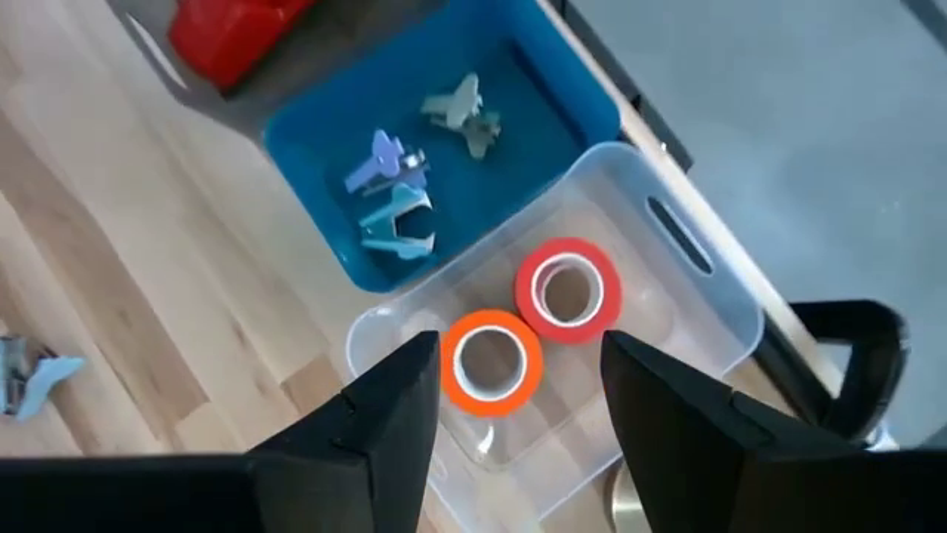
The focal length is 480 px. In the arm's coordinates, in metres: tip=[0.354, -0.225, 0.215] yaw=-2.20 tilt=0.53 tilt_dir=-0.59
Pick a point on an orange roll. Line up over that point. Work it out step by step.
Orange roll: pixel (489, 363)
Where the gripper would land: (508, 347)
Gap right in the image: about -0.012 m
Gap up in the image: about -0.010 m
Image right, in the arm's axes = (cos(yaw), sin(yaw)) = (cos(-2.20), sin(-2.20)) = (-0.589, -0.808)
Image up, in the arm's axes = (-sin(yaw), cos(yaw)) = (0.808, -0.589)
Move = gap right * image right + gap up * image up = -0.012 * (-0.589, -0.808) + (-0.010) * (0.808, -0.589) = (-0.001, 0.016) m
Target = tip + move = (0.354, -0.225) + (-0.001, 0.016) = (0.353, -0.209) m
Length of the move = sqrt((-0.001)^2 + 0.016^2) = 0.016 m
Lined up before moving (within 0.02 m)? 0.016 < 0.02, so yes
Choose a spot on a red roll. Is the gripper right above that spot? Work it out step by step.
Red roll: pixel (565, 290)
Where the gripper would land: (508, 347)
Gap right in the image: about 0.036 m
Gap up in the image: about 0.035 m
Image right, in the arm's axes = (cos(yaw), sin(yaw)) = (cos(-2.20), sin(-2.20)) = (-0.589, -0.808)
Image up, in the arm's axes = (-sin(yaw), cos(yaw)) = (0.808, -0.589)
Move = gap right * image right + gap up * image up = 0.036 * (-0.589, -0.808) + 0.035 * (0.808, -0.589) = (0.007, -0.050) m
Target = tip + move = (0.354, -0.225) + (0.007, -0.050) = (0.361, -0.275) m
Length of the move = sqrt(0.007^2 + (-0.050)^2) = 0.050 m
Lined up (within 0.02 m)? 0.050 >= 0.02, so no
